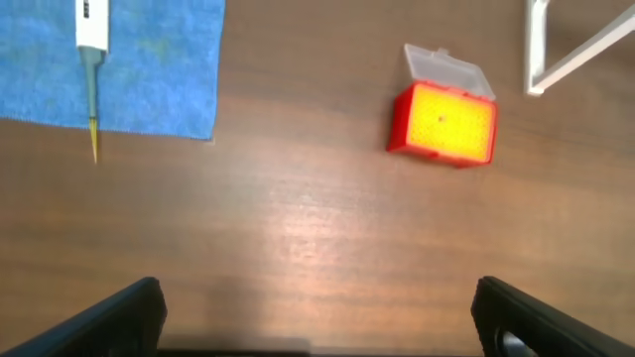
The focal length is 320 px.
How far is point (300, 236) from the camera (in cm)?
41.5
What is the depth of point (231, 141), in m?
0.407
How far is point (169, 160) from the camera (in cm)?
39.0
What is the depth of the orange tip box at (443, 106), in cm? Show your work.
Actual size ≈ 13.5 cm
Edge pixels: (396, 98), (496, 117)
Size in the image = sqrt((496 - 396)^2 + (117 - 98)^2) = 102 px
Distance from the camera = focal length * actual size / size in the image = 320 * 13.5 / 102 = 42.4 cm
